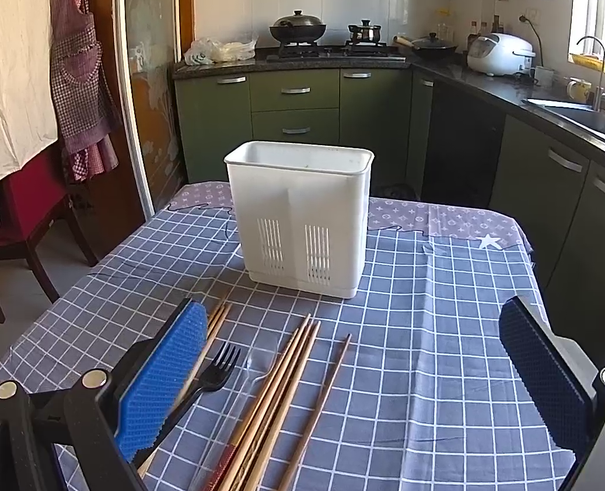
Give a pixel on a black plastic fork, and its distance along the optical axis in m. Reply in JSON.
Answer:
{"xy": [216, 376], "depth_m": 0.323}

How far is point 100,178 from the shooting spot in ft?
4.52

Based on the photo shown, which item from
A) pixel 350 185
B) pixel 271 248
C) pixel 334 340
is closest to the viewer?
pixel 350 185

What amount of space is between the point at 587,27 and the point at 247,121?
1.78m

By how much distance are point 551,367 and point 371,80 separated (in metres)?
1.89

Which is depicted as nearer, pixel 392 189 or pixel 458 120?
pixel 458 120

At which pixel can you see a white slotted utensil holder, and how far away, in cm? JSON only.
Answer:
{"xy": [307, 214], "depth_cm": 34.9}

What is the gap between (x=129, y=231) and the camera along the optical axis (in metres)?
1.51

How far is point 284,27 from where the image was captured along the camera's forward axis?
1.68m

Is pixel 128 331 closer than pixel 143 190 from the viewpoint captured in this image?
Yes

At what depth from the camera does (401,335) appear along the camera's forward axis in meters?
0.35

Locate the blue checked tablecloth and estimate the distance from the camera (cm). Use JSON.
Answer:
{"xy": [440, 345], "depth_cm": 33.6}

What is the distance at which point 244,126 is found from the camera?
1.83 m

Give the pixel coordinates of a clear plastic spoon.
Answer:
[250,368]

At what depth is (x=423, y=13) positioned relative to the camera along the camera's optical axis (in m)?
1.93

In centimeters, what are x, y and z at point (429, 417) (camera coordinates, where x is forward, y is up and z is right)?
(27.2, -15.2, 10.3)

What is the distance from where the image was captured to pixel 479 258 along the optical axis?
0.44 metres

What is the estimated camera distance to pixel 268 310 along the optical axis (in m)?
0.40

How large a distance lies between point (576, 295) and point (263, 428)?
865 mm

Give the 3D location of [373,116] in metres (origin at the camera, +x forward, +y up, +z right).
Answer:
(1.832, 0.698, 0.378)

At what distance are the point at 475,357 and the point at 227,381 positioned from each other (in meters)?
0.24
